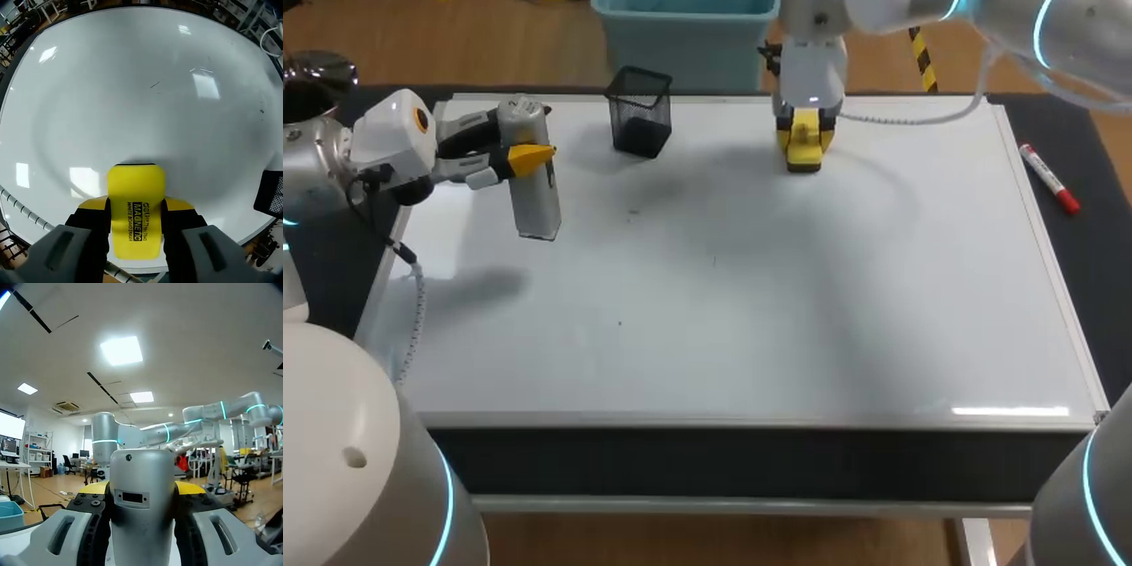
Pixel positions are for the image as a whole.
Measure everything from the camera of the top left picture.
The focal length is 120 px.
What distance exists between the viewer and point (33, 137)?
132 mm

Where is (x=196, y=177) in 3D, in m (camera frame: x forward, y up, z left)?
(0.131, -0.041, -0.065)

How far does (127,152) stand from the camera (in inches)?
5.23

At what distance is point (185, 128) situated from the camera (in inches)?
5.45

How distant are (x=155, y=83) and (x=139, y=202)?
136 millimetres

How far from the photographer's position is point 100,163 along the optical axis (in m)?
0.130

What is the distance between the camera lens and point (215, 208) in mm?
125

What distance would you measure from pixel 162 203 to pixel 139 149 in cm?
6.2

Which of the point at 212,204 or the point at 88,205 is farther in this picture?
the point at 212,204

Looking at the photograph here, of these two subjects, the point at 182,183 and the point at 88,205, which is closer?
the point at 88,205

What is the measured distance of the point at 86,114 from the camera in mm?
138

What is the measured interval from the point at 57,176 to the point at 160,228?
0.435ft

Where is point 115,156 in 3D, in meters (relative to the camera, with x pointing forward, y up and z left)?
(0.132, -0.016, 0.028)

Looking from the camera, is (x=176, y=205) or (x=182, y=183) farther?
(x=182, y=183)

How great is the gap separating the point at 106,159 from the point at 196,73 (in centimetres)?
17.2

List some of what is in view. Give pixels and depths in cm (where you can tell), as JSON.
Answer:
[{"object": "whiteboard", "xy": [151, 106], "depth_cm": 14.1}, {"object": "eraser", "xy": [136, 206], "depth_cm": 9.1}, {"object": "mesh cup", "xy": [281, 195]}]

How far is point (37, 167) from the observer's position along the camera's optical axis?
0.126 m

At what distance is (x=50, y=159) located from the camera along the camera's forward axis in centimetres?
12.9
